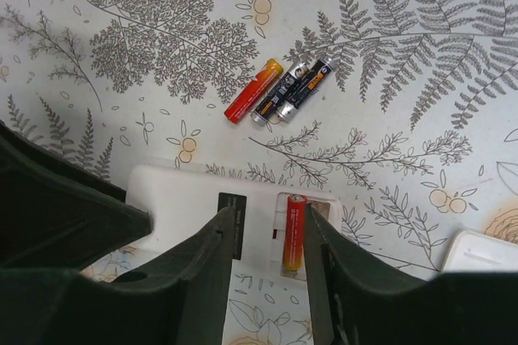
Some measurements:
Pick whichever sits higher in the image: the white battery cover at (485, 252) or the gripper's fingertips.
the gripper's fingertips

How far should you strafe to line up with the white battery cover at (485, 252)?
right: 112 millimeters

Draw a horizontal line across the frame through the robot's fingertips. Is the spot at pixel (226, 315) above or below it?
below

